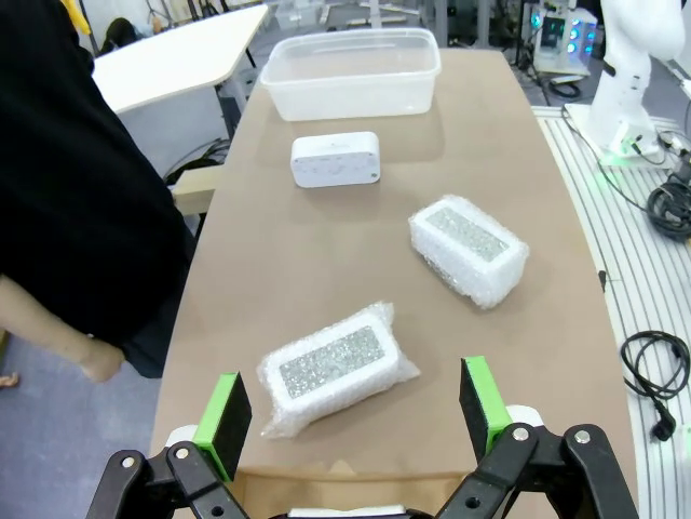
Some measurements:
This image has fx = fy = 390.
From the lens, the surface at (85, 34) is about 2.74m away.
The surface at (214, 119) sits 2.39m from the camera.
The surface at (402, 347) sits 0.46m from the camera.
